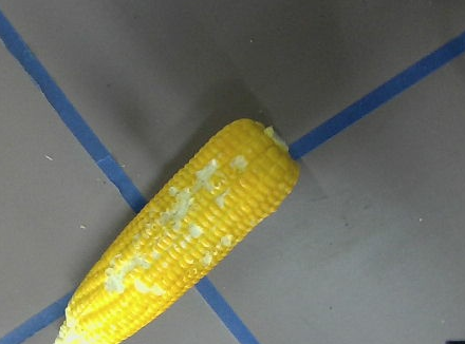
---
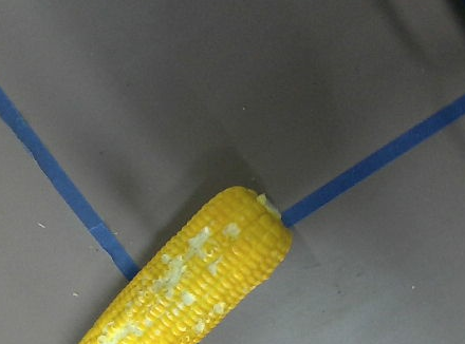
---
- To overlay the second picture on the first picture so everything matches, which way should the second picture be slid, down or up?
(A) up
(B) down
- A
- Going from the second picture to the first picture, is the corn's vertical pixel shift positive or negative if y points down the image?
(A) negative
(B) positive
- A
